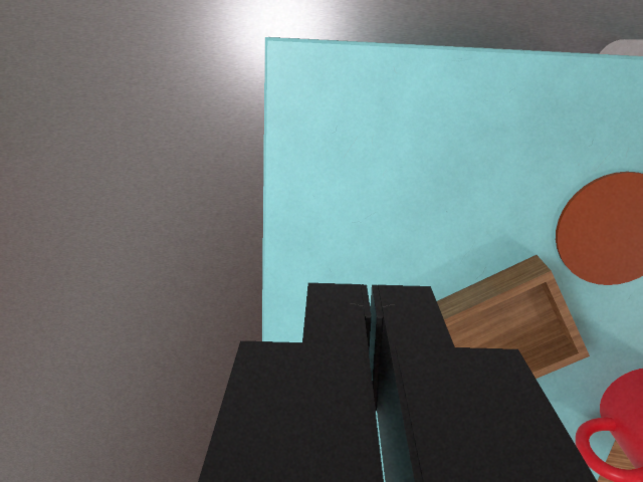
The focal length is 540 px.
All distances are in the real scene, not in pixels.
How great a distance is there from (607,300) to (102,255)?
3.218 feet

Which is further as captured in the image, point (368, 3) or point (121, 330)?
point (121, 330)

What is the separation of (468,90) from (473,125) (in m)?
0.023

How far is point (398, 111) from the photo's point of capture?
36.5cm

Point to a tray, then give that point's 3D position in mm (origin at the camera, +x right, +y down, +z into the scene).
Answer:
(516, 317), at (150, 59, 416)

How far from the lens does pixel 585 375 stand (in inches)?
17.18

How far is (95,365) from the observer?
48.21 inches

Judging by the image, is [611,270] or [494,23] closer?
[611,270]

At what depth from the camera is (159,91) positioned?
1003 mm

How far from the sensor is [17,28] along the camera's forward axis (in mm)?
969

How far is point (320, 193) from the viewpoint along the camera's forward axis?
0.387 metres

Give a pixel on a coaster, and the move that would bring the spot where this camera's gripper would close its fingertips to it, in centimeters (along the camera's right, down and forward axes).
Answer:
(604, 230), offset (19.2, -2.8, 26.2)

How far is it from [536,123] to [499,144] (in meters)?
0.027

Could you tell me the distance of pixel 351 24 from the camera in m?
0.952

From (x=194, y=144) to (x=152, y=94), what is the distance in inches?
4.56

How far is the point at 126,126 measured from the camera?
3.370 ft

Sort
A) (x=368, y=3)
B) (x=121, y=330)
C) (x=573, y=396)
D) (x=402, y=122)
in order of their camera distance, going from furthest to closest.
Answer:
1. (x=121, y=330)
2. (x=368, y=3)
3. (x=573, y=396)
4. (x=402, y=122)

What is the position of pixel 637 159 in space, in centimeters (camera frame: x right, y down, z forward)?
(21.8, -5.6, 37.2)

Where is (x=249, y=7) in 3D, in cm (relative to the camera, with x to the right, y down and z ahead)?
(-12.6, -40.9, 94.7)
